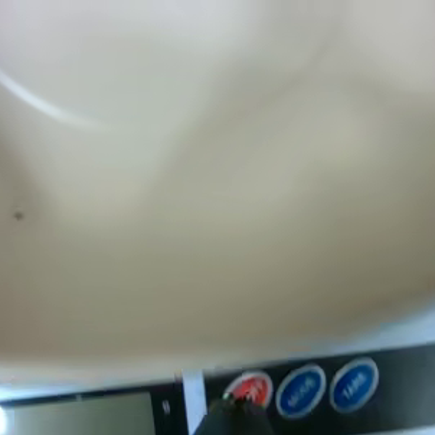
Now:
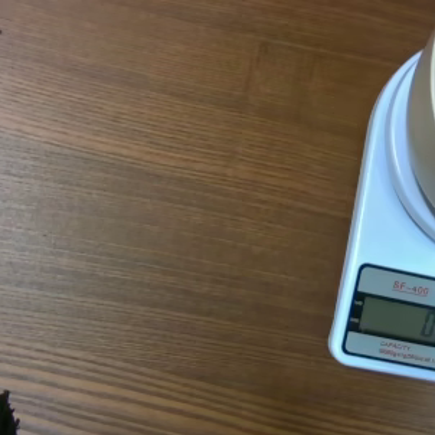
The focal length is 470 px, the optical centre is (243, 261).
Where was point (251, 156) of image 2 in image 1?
out of view
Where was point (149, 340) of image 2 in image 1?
out of view
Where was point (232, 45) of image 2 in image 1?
out of view
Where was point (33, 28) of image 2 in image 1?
out of view
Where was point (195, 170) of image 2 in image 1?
out of view
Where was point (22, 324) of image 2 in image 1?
out of view
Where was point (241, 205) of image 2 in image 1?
out of view
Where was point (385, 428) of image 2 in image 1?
out of view
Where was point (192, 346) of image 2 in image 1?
out of view
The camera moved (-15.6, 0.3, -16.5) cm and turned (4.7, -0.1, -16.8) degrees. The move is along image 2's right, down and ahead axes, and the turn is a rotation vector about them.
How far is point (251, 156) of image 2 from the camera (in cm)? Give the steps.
In image 1: out of view, so can't triangulate
Estimated depth ≈ 29.7 cm
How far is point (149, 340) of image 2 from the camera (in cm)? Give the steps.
In image 1: out of view, so can't triangulate
Estimated depth ≈ 28.3 cm
